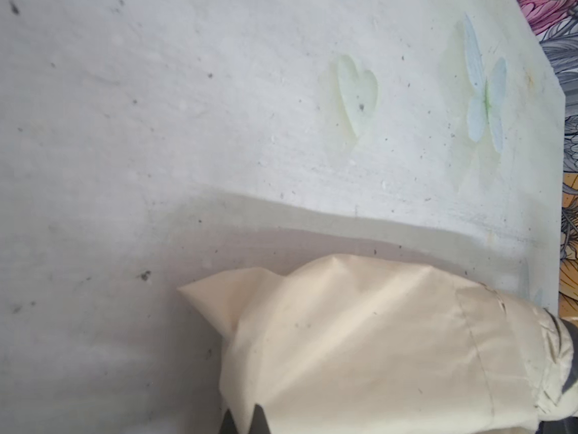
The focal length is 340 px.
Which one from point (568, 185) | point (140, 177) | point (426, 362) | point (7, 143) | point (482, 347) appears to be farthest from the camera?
point (568, 185)

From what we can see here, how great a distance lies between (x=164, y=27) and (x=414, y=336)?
14.0 centimetres

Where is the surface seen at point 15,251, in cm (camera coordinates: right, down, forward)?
(-6.3, 0.8, 7.1)

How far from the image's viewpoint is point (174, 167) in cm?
10.1

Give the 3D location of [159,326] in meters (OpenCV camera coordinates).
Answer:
(-0.039, 0.031, 0.095)

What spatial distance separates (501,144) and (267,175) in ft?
0.96

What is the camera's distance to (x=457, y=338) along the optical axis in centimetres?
16.0

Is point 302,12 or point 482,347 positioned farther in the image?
point 482,347

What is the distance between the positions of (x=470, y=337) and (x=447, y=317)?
1.6 cm

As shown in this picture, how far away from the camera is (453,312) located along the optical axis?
0.17m

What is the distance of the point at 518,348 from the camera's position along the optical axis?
0.608 ft

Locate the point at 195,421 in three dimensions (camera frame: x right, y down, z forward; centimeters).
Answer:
(-3.0, 6.2, 10.4)

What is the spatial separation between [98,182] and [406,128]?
0.17 meters

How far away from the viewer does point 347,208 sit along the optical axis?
0.543 feet

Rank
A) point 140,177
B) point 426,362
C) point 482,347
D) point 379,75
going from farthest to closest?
point 379,75
point 482,347
point 426,362
point 140,177

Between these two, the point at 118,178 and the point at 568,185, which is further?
the point at 568,185

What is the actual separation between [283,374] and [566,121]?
2.360 ft

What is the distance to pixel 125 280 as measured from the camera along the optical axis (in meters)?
0.09

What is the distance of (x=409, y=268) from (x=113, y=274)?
0.12 m

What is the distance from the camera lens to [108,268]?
0.09m

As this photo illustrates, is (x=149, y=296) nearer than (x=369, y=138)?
Yes

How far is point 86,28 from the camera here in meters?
0.09

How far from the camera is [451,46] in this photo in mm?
261
